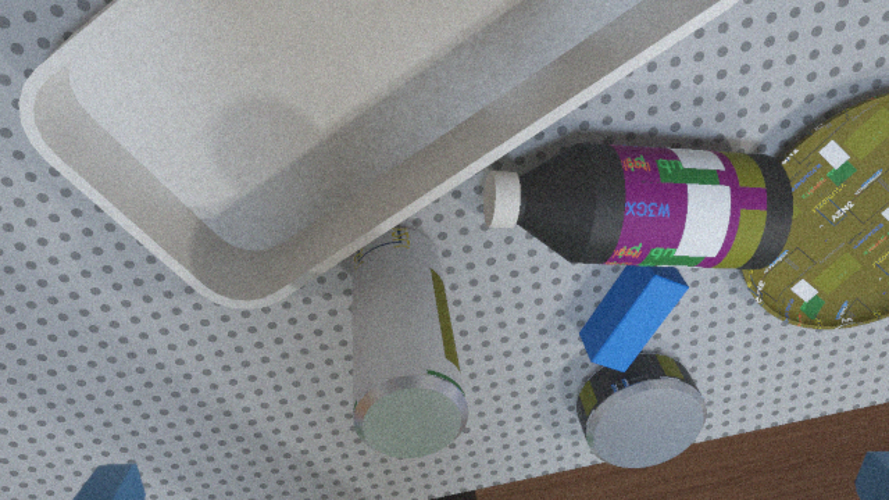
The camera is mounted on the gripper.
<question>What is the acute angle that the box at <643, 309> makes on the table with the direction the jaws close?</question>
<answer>64°</answer>
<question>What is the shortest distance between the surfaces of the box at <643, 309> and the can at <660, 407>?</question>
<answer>13 millimeters</answer>
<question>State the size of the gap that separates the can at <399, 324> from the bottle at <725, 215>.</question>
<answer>38 millimeters</answer>
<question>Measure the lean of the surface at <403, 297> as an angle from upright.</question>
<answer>0°</answer>
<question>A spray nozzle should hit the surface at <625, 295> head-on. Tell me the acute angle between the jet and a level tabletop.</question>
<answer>0°</answer>
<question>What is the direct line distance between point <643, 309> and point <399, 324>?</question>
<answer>173 millimeters</answer>
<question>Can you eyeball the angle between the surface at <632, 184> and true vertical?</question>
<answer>41°</answer>
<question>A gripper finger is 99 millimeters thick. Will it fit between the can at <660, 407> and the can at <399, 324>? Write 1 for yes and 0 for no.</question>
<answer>1</answer>
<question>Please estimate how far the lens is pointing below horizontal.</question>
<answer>56°</answer>
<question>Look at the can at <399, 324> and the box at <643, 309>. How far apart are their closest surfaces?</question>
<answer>111 millimeters</answer>
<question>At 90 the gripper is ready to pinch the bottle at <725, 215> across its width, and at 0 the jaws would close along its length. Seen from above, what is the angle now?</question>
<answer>7°</answer>
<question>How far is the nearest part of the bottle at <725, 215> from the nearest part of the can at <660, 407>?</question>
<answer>97 millimeters</answer>
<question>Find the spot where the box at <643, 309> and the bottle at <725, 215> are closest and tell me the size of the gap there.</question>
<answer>14 millimeters</answer>
